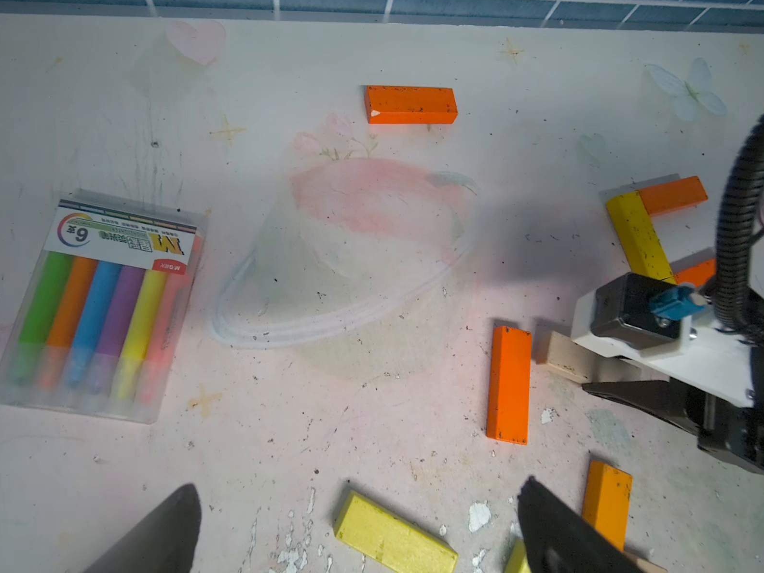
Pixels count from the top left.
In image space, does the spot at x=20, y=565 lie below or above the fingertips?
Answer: below
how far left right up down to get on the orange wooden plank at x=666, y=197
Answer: 13 in right / 1 in up
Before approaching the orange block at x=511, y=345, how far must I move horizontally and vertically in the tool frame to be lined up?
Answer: 5 in right / 3 in down
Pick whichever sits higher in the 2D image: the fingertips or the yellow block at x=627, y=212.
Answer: the yellow block at x=627, y=212
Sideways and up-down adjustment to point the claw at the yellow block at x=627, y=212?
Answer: 11 in right / 1 in up
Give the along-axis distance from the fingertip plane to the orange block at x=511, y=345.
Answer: 7 in
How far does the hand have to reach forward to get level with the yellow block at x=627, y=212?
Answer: 11 in
